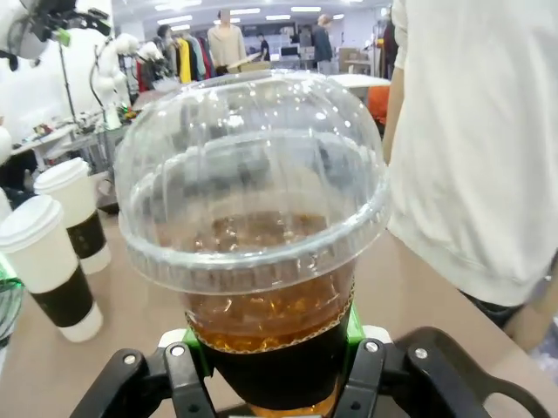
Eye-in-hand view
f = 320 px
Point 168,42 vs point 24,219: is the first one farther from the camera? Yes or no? yes
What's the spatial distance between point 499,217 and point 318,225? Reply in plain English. ~38.5 centimeters
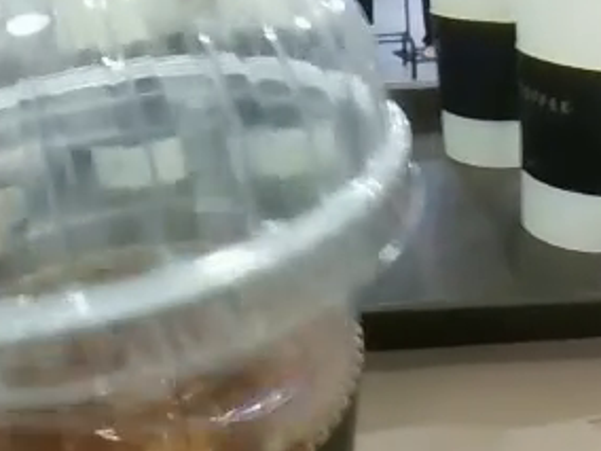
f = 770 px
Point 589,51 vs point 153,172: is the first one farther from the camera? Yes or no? yes
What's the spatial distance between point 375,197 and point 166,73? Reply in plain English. ~2.5 centimeters
